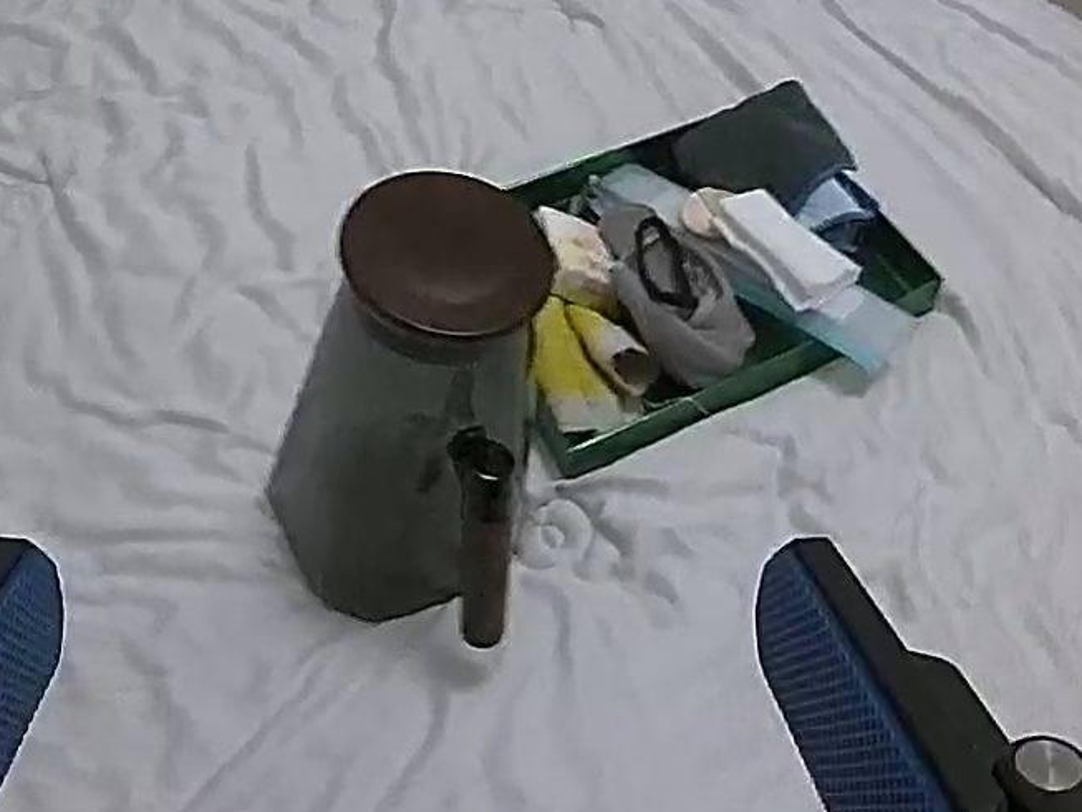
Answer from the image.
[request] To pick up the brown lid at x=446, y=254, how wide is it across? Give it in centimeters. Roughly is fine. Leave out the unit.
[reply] 9
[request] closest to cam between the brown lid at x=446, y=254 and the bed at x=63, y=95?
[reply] brown lid
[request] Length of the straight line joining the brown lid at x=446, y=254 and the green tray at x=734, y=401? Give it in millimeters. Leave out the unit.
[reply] 266
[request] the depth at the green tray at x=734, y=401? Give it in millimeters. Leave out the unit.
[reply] 590
